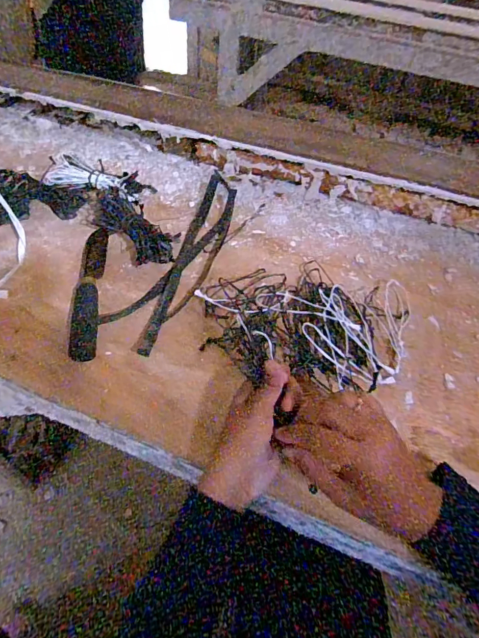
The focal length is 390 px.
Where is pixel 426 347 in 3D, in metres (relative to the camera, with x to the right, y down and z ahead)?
(0.218, 0.027, 0.492)

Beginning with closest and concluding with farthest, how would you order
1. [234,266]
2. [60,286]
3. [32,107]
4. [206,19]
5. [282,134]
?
[60,286] → [234,266] → [282,134] → [32,107] → [206,19]

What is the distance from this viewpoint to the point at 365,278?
54.5cm

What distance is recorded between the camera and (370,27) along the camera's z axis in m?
1.119

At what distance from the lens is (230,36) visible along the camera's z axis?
48.19 inches

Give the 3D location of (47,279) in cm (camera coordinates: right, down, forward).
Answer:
(-24.4, -5.4, 48.4)

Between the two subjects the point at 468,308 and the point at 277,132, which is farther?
the point at 277,132

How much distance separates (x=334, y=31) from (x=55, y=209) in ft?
3.778

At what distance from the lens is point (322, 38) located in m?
1.181

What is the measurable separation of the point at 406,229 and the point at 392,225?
0.021 m

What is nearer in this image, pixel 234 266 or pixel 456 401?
pixel 456 401

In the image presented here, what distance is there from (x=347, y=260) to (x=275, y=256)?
0.335 ft

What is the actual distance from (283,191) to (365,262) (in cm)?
17.9

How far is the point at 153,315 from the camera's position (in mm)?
473

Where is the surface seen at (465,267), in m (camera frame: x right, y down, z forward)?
(0.320, -0.080, 0.576)

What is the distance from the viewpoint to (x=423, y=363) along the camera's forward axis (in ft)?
1.573

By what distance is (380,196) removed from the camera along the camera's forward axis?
0.604 meters

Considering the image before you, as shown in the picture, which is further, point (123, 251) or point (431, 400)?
point (123, 251)

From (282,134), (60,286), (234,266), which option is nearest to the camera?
(60,286)

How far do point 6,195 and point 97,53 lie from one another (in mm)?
885

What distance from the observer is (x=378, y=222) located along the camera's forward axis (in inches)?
23.86

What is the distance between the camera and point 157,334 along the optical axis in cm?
45.7

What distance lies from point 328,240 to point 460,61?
41.31 inches
